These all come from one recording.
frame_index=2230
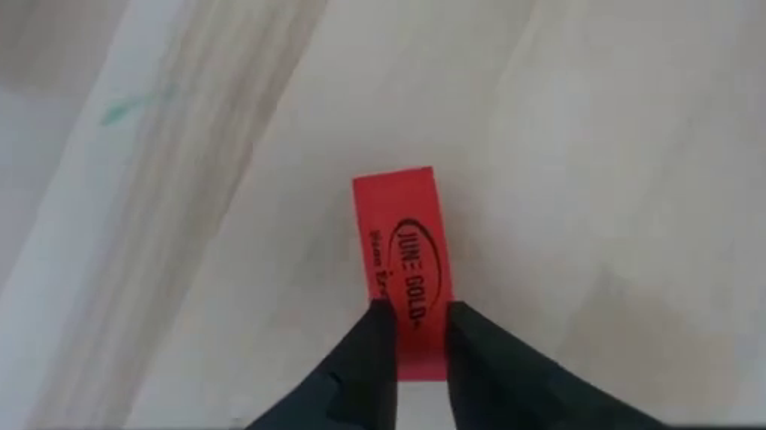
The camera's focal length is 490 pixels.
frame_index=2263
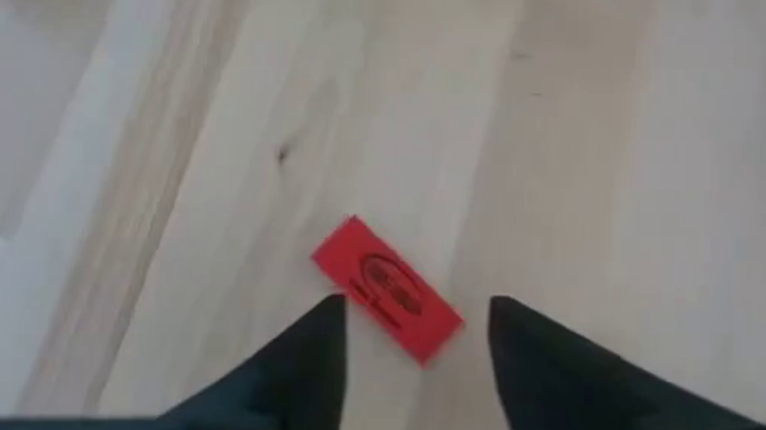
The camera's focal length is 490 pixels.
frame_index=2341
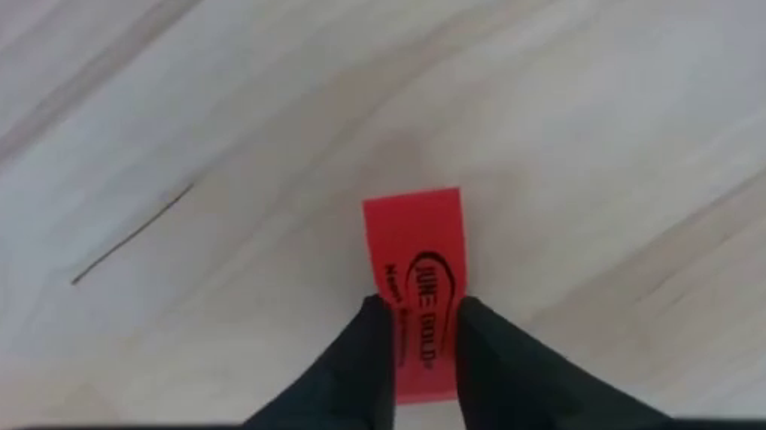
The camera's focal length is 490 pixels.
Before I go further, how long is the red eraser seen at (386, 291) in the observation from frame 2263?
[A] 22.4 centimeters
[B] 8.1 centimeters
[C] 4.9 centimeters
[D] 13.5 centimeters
[C]
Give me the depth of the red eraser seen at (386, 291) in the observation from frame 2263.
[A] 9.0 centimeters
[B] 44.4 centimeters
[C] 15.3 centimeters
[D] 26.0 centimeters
[C]
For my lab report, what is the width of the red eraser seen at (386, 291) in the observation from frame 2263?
1.9 centimeters.
